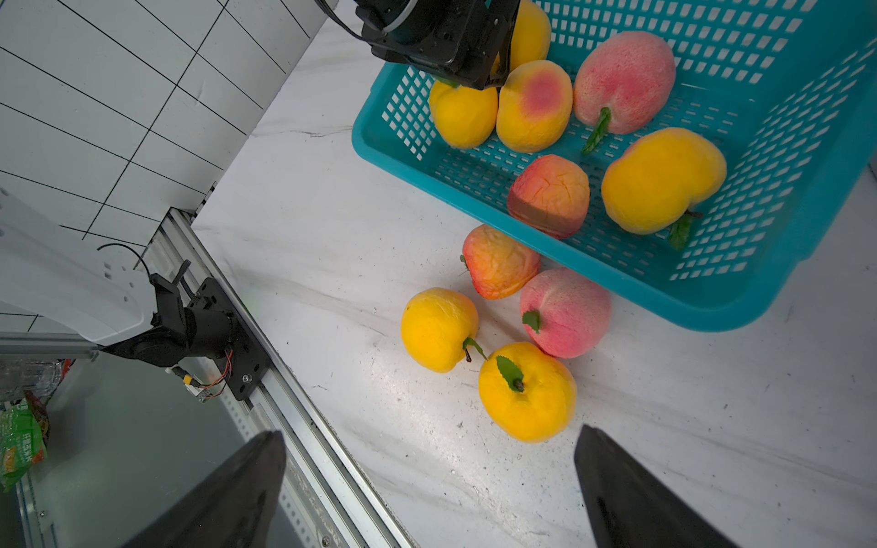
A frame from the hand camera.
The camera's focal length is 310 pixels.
Say how the jaws should travel, in their own frame, to arrive at the yellow toy peach @ x=549, y=195. Reply in plain English.
10.6 cm right, 2.5 cm up and 21.1 cm forward from the fingertips.

How far to go forward till I'm level with the turquoise basket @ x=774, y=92? Tell me briefly.
Approximately 24.2 cm.

Please report the distance between the fingertips and the yellow-orange round toy peach @ x=537, y=90. Tell me briefly.
It measures 30.9 cm.

The turquoise basket — how much sideways and how much up or down to line up? Tell me briefly.
Translate 29.8 cm right and 10.0 cm up.

